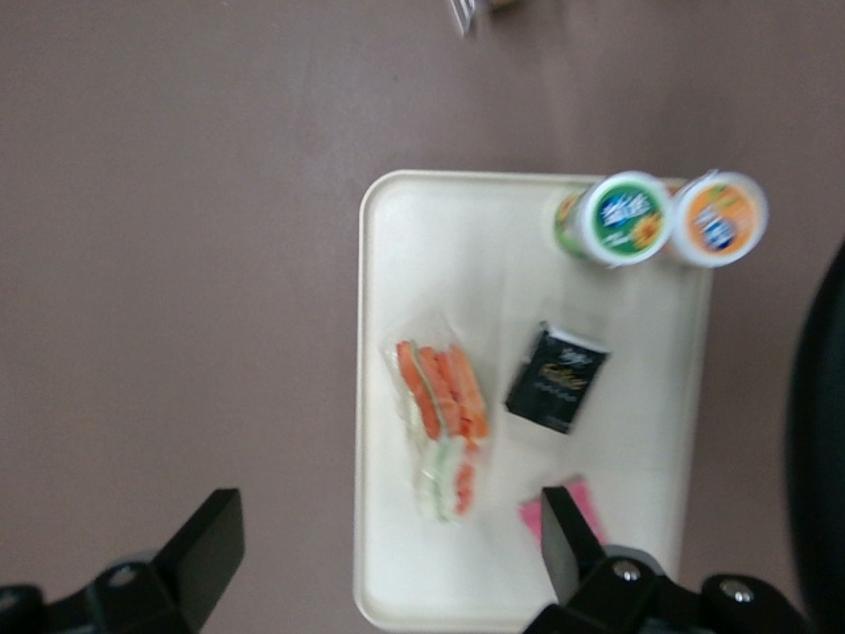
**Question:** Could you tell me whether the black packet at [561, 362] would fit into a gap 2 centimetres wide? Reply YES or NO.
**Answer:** NO.

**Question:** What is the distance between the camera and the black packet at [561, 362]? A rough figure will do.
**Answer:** 37 centimetres.

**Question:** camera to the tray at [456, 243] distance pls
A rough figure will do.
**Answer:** 39 centimetres.

